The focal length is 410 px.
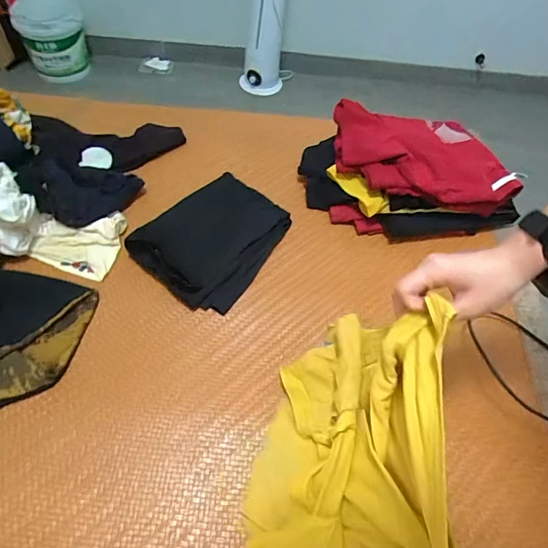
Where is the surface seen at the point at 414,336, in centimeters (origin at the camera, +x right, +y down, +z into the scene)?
(13.7, 6.1, 40.5)

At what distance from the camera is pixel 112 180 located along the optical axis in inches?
27.94

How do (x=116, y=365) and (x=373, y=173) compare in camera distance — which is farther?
(x=373, y=173)

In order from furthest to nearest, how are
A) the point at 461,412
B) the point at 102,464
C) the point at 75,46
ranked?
the point at 75,46
the point at 461,412
the point at 102,464

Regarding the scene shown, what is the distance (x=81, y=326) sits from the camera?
595 mm

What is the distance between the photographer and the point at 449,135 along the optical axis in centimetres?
79.4

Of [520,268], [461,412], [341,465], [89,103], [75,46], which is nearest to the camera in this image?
[520,268]

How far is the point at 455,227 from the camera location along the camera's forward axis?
0.74 m

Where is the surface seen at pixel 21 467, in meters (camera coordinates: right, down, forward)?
(-0.310, 0.237, 0.504)

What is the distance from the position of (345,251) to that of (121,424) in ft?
1.43

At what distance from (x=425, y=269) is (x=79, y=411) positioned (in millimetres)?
467

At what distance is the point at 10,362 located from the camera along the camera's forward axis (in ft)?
1.83

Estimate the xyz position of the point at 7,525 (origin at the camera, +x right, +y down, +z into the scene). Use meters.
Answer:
(-0.304, 0.286, 0.469)

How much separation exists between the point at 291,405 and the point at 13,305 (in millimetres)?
468

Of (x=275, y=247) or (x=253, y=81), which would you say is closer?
(x=275, y=247)

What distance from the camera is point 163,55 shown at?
1.83 m

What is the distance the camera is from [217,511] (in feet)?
1.62

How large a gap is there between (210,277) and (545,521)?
1.729 feet

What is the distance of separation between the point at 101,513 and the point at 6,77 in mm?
1933

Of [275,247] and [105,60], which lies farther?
[105,60]

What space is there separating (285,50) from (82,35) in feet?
2.87

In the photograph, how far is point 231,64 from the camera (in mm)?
1950

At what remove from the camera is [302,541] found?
42.3 centimetres
